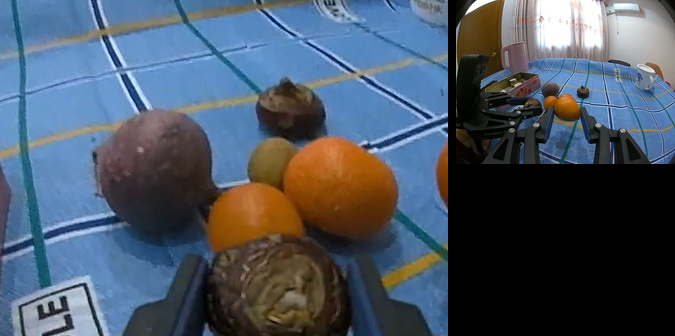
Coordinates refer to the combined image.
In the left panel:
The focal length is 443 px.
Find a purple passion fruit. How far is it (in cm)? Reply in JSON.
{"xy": [154, 171], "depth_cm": 16.2}
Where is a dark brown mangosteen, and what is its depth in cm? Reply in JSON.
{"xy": [277, 313], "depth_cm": 9.9}
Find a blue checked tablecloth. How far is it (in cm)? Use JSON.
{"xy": [435, 66], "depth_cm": 33.7}
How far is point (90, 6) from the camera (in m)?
0.371
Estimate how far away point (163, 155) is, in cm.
16.4
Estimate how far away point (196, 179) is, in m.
0.173
